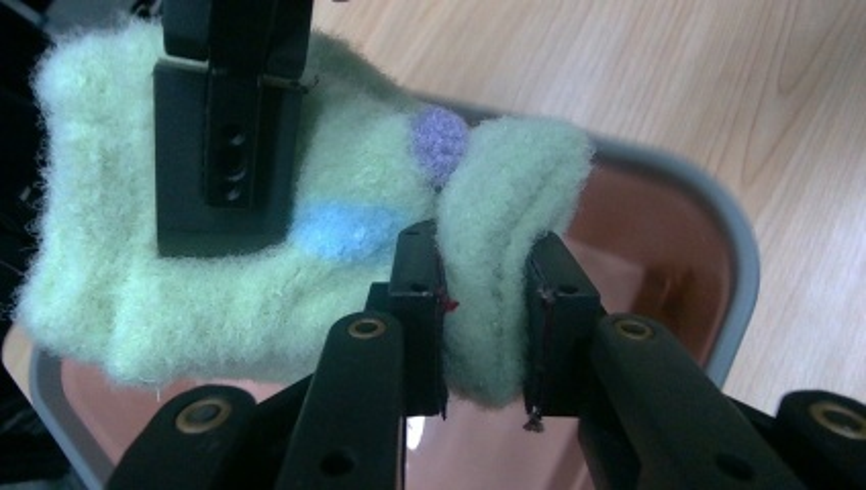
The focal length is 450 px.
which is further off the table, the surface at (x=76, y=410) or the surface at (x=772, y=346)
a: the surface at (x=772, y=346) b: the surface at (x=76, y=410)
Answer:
b: the surface at (x=76, y=410)
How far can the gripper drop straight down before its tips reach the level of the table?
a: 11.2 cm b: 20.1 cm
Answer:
a: 11.2 cm
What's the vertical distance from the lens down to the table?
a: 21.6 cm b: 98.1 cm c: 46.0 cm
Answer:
a: 21.6 cm
